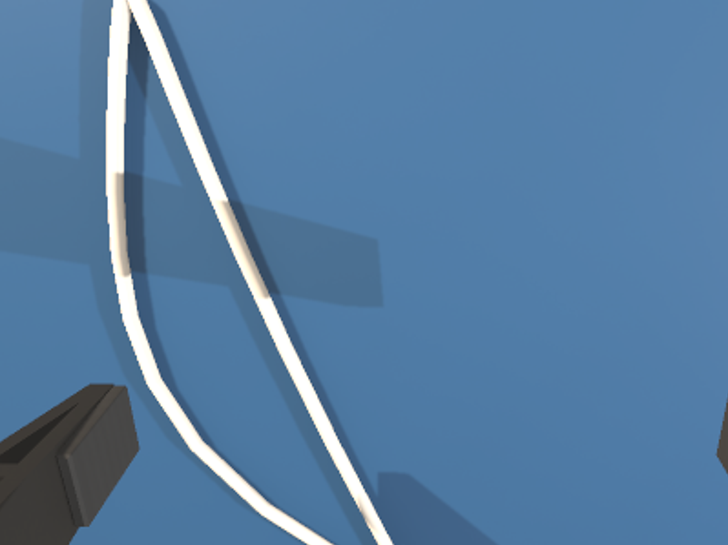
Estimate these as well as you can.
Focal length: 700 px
**Which one is closer to the lens, the point at (x=84, y=534) or the point at (x=161, y=259), in this image?**
The point at (x=161, y=259)

**Which one is closer to the lens, the point at (x=177, y=41) or the point at (x=535, y=447), in this image?**
The point at (x=177, y=41)

**Straight-line distance, the point at (x=531, y=374) to the point at (x=84, y=534), in centimeters?**
12.4 cm

